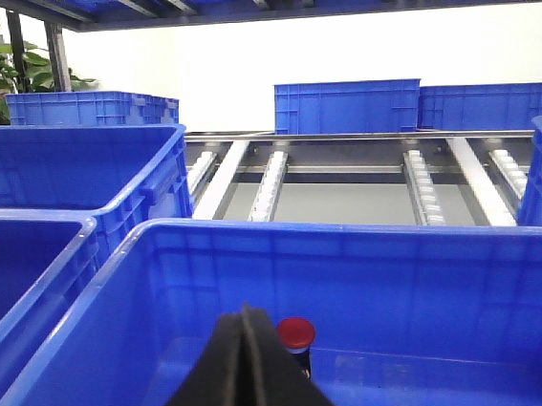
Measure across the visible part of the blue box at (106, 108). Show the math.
Real size ≈ 63.3 cm
Opposite edges: (10, 108), (178, 108)
Apparent size = 178 - 10 = 168 px
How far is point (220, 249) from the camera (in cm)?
48.4
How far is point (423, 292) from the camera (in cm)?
45.8
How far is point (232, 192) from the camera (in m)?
0.954
